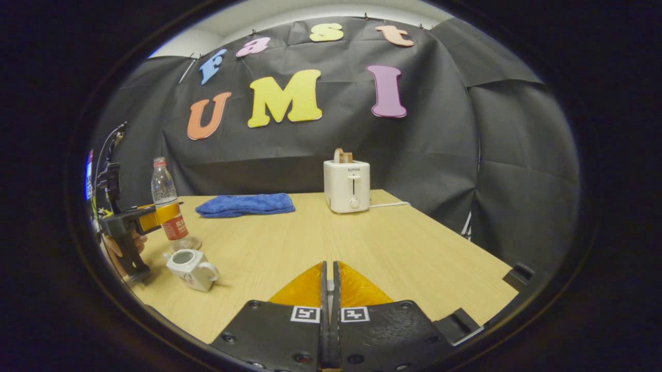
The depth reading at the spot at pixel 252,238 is 35.4 cm.
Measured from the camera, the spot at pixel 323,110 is 61.3 cm away.
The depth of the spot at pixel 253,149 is 68.3 cm.
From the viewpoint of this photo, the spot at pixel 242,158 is 69.3 cm away.
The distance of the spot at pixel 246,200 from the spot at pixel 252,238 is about 27.9 cm.
